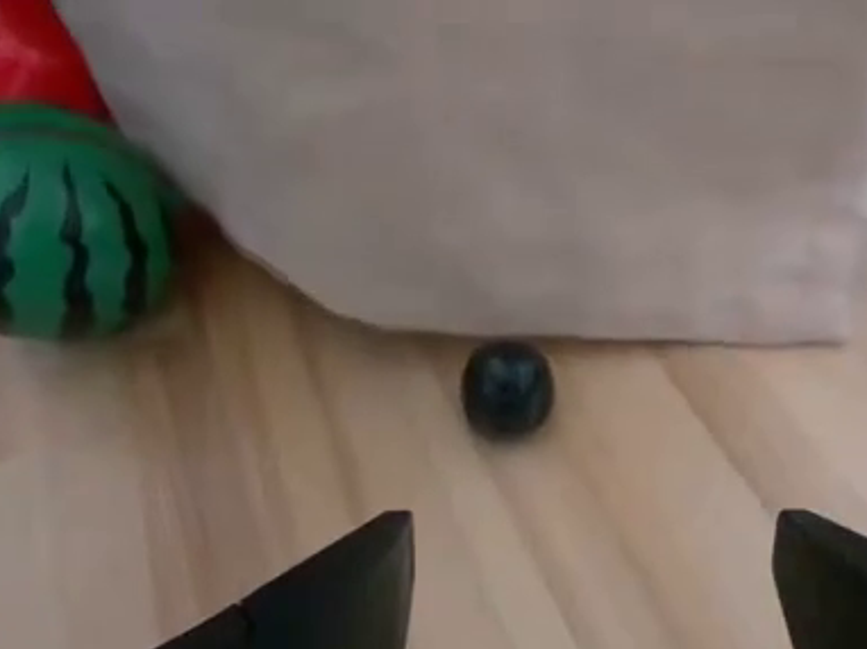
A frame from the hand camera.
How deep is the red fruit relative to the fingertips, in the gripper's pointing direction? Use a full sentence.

Ignoring sideways offset, the red fruit is ahead of the fingertips along the tool axis by 0.13 m.

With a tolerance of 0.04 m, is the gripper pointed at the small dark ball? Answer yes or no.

yes

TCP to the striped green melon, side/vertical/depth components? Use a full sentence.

Measured from the fingertips in the gripper frame, the striped green melon lies 0.13 m left, 0.04 m up and 0.08 m forward.

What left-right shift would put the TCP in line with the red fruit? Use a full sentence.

Lining my fingers up with the red fruit takes a sideways move of 0.16 m left.

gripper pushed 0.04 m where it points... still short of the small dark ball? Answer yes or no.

yes

